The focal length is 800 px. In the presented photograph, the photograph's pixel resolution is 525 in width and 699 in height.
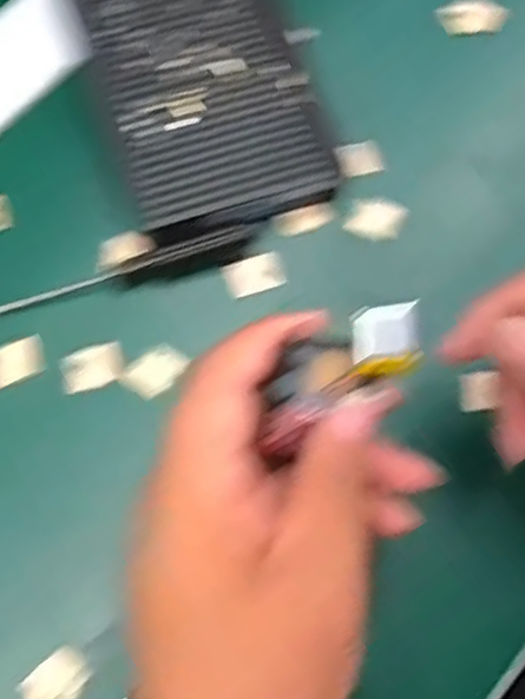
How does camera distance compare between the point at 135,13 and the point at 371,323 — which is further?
the point at 135,13

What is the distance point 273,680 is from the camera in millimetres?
223

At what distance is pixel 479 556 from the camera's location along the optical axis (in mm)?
328

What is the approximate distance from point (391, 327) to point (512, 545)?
0.127 m

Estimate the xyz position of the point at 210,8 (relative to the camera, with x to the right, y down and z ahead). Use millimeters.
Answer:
(-23, -149, 347)

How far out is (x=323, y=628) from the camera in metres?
0.229

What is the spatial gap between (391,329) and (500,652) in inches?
6.01

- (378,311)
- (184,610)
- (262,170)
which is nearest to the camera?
(184,610)

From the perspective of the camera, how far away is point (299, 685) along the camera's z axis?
225mm

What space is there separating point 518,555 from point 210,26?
256 mm

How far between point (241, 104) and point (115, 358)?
0.120 m

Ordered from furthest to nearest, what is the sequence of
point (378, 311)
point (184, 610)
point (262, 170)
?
point (262, 170) > point (378, 311) > point (184, 610)

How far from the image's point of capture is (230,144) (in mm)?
331

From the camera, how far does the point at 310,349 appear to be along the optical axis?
255mm

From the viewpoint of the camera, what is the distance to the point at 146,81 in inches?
13.20

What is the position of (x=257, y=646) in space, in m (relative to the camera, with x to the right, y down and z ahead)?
(-0.002, 0.083, 0.225)

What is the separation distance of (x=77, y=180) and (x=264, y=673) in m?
0.218

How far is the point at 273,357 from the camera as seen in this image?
0.809 ft

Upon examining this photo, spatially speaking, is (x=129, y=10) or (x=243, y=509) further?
(x=129, y=10)

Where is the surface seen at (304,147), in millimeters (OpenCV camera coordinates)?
(17, -83, 330)

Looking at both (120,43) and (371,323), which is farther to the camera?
(120,43)

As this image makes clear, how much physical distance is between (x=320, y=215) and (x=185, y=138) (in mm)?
65

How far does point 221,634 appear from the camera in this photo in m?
0.224
